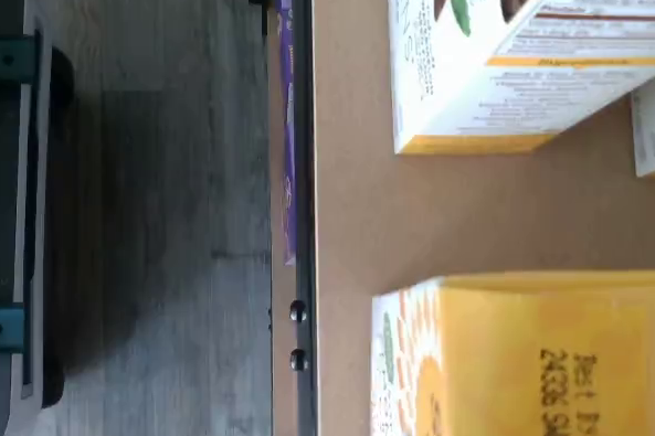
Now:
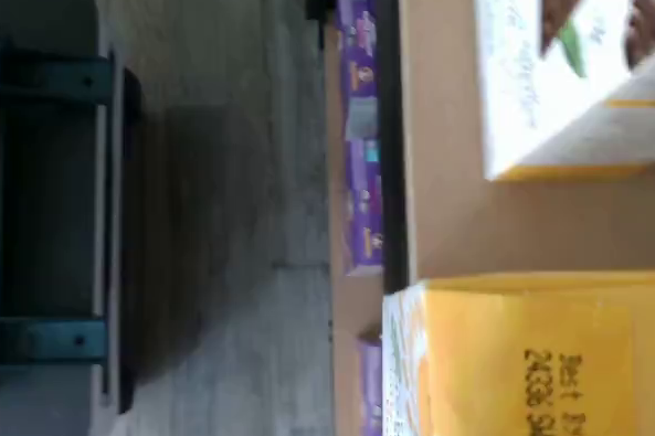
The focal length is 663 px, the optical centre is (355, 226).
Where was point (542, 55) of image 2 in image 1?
[437, 16]
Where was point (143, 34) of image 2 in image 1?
[77, 14]
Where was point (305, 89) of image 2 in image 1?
[247, 76]
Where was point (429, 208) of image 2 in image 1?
[336, 180]
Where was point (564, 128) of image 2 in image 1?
[457, 91]
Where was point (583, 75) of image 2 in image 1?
[469, 32]
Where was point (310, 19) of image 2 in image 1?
[254, 3]
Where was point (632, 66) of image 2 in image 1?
[508, 18]
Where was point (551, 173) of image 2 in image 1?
[458, 146]
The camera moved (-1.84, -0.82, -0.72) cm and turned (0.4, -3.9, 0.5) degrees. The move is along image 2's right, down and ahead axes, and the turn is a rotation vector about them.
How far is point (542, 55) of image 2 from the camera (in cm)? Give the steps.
In image 1: (437, 16)
Lens distortion: small
Without the rotation = (437, 16) rotated by (-0.4, 3.9, -0.5) degrees = (481, 18)
Parallax in x = 481 - 542 = -61 px
Pixels from centre = 481 - 355 = 126 px
Depth = (focal length * move right - pixels from centre * move ahead) / parallax = (663 * (-1.84) - 126 * (-0.72)) / (-61) = (-1219.92 - (-90.72)) / (-61) = -1129.2 / (-61) = 18.5 cm
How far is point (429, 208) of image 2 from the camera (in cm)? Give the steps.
In image 1: (336, 180)
Lens distortion: small
Without the rotation = (336, 180) rotated by (-0.4, 3.9, -0.5) degrees = (381, 185)
Parallax in x = 381 - 429 = -48 px
Pixels from centre = 381 - 355 = 26 px
Depth = (focal length * move right - pixels from centre * move ahead) / parallax = (663 * (-1.84) - 26 * (-0.72)) / (-48) = (-1219.92 - (-18.72)) / (-48) = -1201.2 / (-48) = 25.0 cm
